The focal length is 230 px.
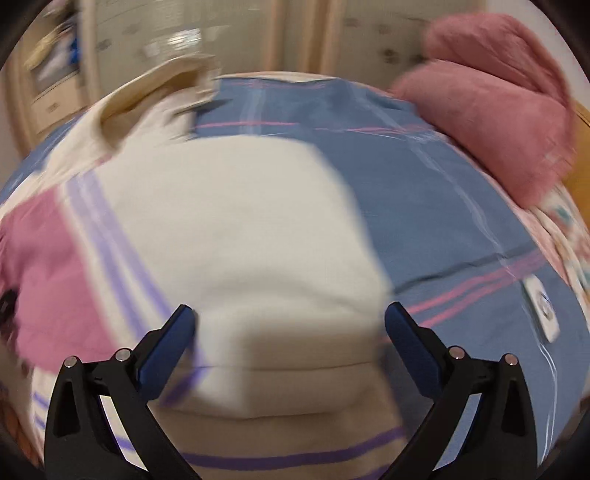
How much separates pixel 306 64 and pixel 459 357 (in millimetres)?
1010

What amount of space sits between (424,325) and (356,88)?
2.133 feet

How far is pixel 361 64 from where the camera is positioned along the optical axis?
71.2 centimetres

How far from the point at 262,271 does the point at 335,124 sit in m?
0.366

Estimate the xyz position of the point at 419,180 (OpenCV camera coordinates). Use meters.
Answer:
(0.184, -0.088, 0.283)

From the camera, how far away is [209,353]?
0.092 meters

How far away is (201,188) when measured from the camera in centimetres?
14.7

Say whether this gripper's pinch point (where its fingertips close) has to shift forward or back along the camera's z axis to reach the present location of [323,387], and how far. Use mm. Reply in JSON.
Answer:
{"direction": "back", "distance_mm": 39}

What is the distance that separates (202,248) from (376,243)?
5.78 inches

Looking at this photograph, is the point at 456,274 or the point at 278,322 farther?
the point at 456,274

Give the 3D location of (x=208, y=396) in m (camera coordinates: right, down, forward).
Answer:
(-0.038, 0.071, 0.081)

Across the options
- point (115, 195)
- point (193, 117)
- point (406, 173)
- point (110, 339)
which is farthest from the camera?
point (193, 117)

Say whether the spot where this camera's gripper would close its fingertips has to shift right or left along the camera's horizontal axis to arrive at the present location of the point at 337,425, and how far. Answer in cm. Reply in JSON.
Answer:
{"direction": "right", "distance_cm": 2.2}

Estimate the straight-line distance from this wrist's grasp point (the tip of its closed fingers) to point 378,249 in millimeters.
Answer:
101

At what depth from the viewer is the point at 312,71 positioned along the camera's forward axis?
0.751m

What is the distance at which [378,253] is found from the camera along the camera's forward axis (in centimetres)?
18.7

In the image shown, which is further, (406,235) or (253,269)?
(406,235)

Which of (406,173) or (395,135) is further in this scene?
(395,135)

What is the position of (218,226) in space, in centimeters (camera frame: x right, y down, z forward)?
(-4.3, -0.8, 13.0)

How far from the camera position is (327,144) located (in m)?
0.318

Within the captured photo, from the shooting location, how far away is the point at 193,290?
0.359 ft

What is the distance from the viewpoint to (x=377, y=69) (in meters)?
0.732

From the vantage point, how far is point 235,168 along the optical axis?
158mm

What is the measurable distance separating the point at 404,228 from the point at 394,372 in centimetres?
14.6

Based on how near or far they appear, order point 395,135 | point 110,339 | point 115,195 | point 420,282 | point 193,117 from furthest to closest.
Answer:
point 395,135 > point 193,117 > point 420,282 > point 115,195 > point 110,339

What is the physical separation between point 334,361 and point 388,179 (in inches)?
9.81

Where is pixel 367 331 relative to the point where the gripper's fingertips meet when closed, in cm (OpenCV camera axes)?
(3.6, 0.8, -2.6)
